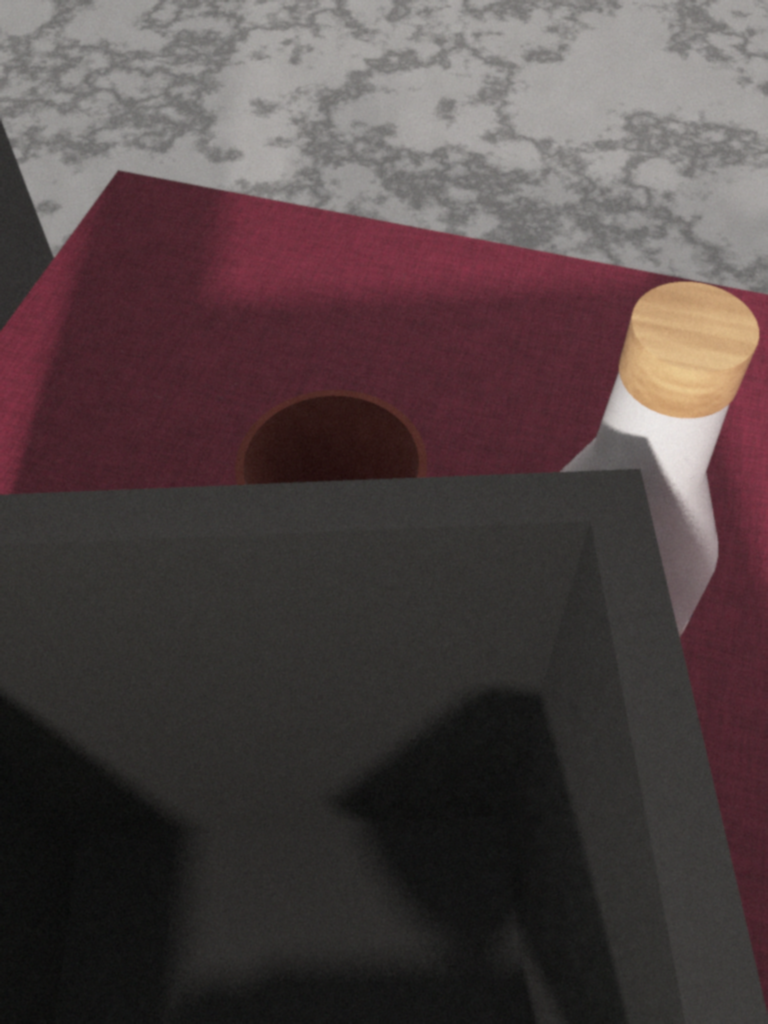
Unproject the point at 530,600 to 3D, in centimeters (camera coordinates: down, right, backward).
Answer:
(2.2, 3.7, -24.5)

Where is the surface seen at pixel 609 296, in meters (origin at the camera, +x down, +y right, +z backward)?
(-0.126, 0.131, -0.566)

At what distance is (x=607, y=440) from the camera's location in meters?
0.264

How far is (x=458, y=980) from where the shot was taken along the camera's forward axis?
1.185 feet

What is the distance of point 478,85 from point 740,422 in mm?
1635

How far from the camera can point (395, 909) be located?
37.6 cm

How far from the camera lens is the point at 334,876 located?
0.383m

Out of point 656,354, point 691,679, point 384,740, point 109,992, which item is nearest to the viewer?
point 656,354

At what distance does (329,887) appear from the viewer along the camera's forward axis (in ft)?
1.248

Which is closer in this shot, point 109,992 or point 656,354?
point 656,354

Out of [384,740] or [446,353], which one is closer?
[384,740]

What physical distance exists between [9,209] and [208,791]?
49.5 cm

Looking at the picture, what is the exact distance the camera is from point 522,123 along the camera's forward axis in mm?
1863

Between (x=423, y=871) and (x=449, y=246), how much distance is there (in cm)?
37.0

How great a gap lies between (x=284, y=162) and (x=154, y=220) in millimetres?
1286

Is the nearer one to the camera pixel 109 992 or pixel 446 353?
pixel 109 992

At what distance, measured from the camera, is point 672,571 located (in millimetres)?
285

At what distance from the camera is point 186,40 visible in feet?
6.703

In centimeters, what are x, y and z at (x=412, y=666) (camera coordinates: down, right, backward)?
(4.4, 0.8, -27.4)

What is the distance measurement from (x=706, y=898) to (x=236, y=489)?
12.7 centimetres

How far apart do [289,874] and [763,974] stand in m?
0.183

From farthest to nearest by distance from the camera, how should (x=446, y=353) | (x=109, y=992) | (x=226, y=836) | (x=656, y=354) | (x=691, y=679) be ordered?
(x=446, y=353) → (x=691, y=679) → (x=226, y=836) → (x=109, y=992) → (x=656, y=354)

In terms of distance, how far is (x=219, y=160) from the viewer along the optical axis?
1.814 metres
